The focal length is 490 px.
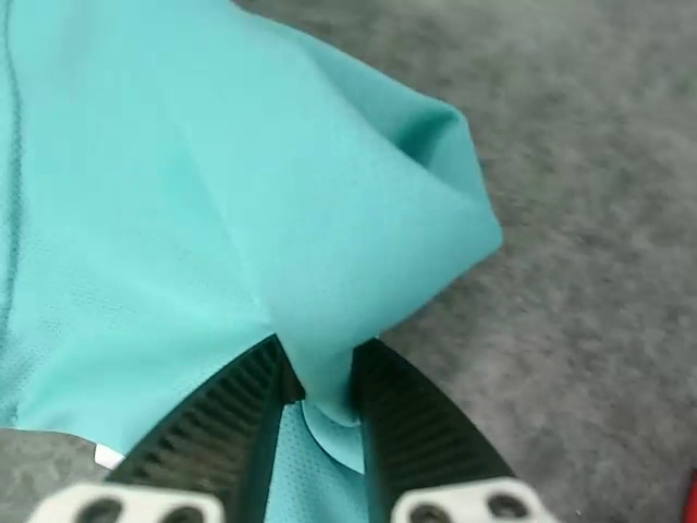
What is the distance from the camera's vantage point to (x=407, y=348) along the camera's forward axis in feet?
0.58

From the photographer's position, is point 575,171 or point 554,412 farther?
point 554,412

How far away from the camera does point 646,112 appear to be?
15.6 cm

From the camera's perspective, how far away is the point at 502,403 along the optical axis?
0.18 meters

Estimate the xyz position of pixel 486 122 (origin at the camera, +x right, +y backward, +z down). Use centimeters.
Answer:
(4.1, -15.7, -4.4)

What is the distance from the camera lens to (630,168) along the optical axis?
0.527 ft

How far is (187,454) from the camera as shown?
8.4cm

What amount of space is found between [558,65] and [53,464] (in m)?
0.23

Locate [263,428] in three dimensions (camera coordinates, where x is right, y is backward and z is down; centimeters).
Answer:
(-1.9, -9.7, 3.3)

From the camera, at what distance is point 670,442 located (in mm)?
185

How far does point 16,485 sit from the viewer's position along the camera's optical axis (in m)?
0.19

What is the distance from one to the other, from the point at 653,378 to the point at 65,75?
0.732 ft

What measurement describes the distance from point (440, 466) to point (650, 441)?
0.14m

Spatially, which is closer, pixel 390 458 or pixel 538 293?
pixel 390 458

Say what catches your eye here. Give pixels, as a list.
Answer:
- teal cloth (219, 196)

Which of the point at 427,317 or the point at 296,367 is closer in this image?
the point at 296,367

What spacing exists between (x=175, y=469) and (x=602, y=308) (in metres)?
0.15

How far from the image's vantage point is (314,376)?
0.13 m
